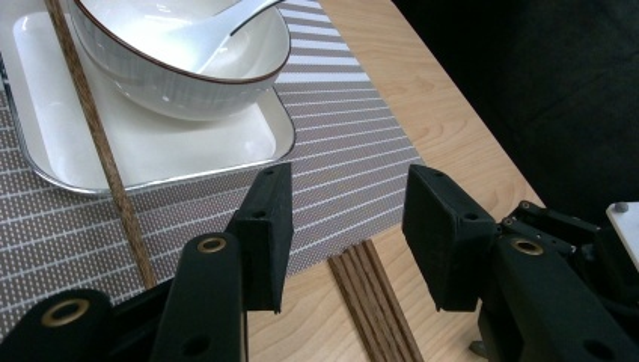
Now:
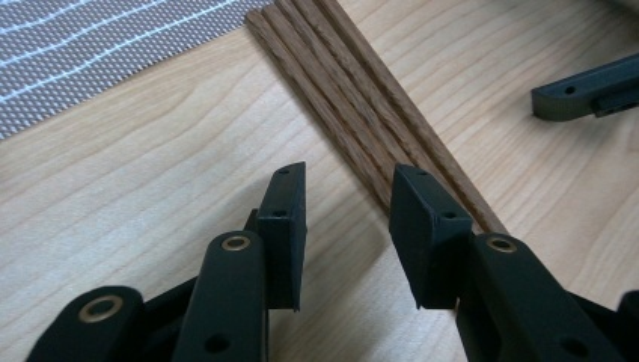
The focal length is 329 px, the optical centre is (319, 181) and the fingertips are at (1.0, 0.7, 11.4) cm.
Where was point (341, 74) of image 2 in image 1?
[378, 310]
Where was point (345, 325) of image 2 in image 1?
out of view
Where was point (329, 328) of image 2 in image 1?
out of view
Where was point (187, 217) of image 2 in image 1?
out of view
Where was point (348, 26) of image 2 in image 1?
[383, 275]
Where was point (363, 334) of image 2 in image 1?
out of view
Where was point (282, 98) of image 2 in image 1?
[343, 317]
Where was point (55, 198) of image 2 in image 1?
out of view
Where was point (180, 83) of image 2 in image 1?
[290, 297]
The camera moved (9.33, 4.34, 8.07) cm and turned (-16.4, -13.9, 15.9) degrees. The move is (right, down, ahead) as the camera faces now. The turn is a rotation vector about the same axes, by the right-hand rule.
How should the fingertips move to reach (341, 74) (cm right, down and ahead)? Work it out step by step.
Match in image 1: (378, 310)
Lens distortion: small
Corrected for the turn = (378, 310) rotated by (16.4, 13.9, -15.9) degrees = (481, 185)
Disparity in x = 481 - 341 = 140 px
Pixels from centre = 481 - 319 = 162 px
Depth = (focal length * move right - pixels from centre * move ahead) / disparity = (329 * 9.33 - 162 * 8.07) / 140 = (3069.57 - 1307.34) / 140 = 1762.23 / 140 = 12.6 cm
Right of the camera = (x - centre x) * depth / focal length = (341 - 319) * 12.6 / 329 = 0.8 cm
Down from the camera = (y - centre y) * depth / focal length = (74 - 181) * 12.6 / 329 = -4.1 cm
Offset = (right, down, depth) - fingertips = (0.8, -4.1, 12.6) - (1.0, 0.7, 11.4) = (-0.2, -4.8, 1.2) cm
Would closing now pinch that exact spot? no
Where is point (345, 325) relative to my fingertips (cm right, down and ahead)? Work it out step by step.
Match in image 1: out of view, so can't triangulate
Depth by eye: about 10.2 cm
Right of the camera = (x - centre x) * depth / focal length = (345 - 319) * 10.2 / 329 = 0.8 cm
Down from the camera = (y - centre y) * depth / focal length = (325 - 181) * 10.2 / 329 = 4.5 cm
Offset = (right, down, depth) - fingertips = (0.8, 4.5, 10.2) - (1.0, 0.7, 11.4) = (-0.2, 3.8, -1.2) cm
Would closing now pinch that exact spot? no
